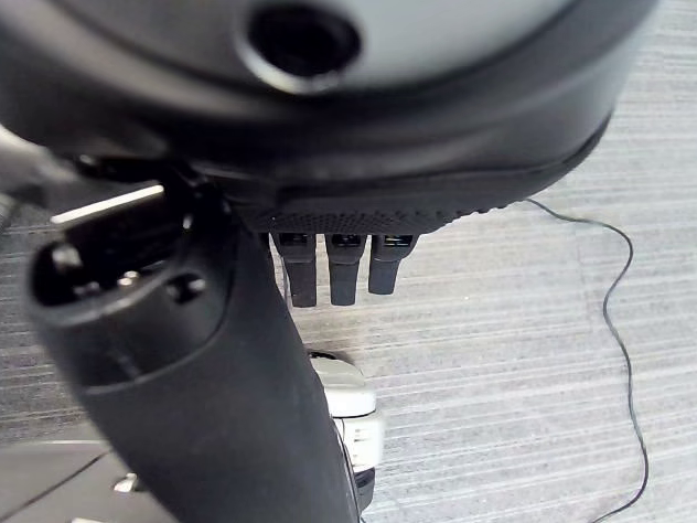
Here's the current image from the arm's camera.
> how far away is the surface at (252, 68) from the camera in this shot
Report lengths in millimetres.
roughly 45 millimetres
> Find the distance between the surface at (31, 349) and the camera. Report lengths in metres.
roughly 0.577 metres
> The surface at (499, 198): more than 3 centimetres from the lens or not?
yes
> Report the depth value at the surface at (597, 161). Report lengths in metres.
roughly 0.718 metres
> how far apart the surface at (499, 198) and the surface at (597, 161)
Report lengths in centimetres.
roughly 83.6 centimetres
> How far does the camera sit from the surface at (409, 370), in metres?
roughly 0.649 metres
